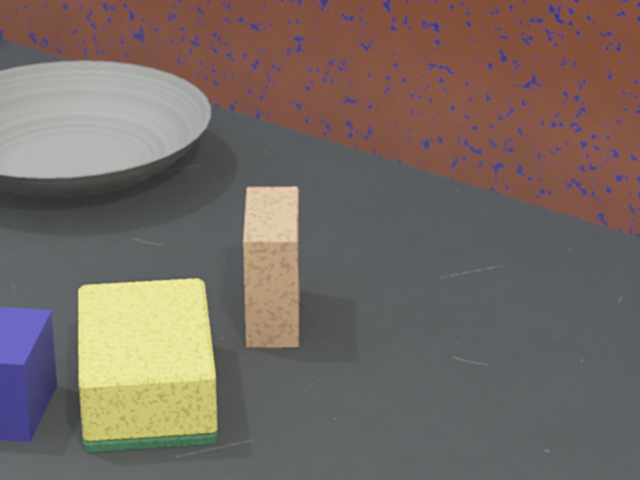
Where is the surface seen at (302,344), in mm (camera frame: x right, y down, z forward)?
(-10, 57, 1071)

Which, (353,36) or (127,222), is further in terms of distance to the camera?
(353,36)

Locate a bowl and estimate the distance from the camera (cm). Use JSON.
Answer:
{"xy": [92, 126], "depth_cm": 131.9}

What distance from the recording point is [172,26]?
5.085 ft

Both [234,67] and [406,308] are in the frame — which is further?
[234,67]

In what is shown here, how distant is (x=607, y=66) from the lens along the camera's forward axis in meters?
1.311

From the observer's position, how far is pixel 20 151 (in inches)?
50.69

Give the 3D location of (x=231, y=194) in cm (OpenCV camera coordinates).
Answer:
(-5.6, -2.9, 123.8)

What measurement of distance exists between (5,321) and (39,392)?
0.041m

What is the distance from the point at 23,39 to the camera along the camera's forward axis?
166.6 centimetres

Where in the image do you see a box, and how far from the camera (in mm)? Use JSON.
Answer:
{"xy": [271, 267], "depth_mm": 1045}

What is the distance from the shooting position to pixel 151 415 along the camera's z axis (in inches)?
38.22

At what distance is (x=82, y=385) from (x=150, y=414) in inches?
1.47

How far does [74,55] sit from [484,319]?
647 millimetres

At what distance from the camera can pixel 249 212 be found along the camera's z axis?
1.067m

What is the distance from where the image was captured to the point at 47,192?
119.4 centimetres

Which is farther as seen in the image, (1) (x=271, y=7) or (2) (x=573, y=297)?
(1) (x=271, y=7)

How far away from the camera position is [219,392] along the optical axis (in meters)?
1.028

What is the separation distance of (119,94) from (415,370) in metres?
0.378
